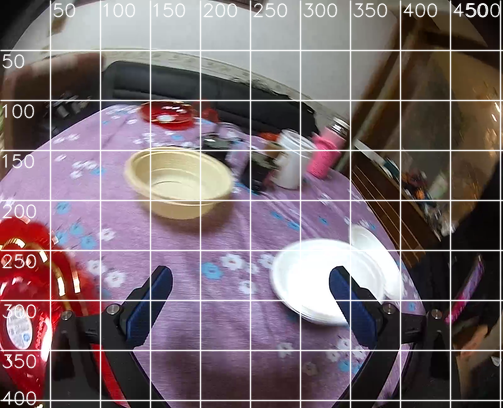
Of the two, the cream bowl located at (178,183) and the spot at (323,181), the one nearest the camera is the cream bowl located at (178,183).
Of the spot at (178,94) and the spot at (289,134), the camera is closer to the spot at (289,134).
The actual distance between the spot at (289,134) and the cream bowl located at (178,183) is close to 25.9 centimeters.
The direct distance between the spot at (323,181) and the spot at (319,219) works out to 22.0 centimeters.
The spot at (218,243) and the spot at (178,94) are 129.0 centimeters apart.
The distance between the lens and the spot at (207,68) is 119.1 centimeters.
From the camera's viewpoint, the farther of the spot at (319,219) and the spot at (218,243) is the spot at (319,219).
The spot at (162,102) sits 47.3 centimeters from the camera.
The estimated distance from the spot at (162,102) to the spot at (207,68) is 108.0 centimeters.
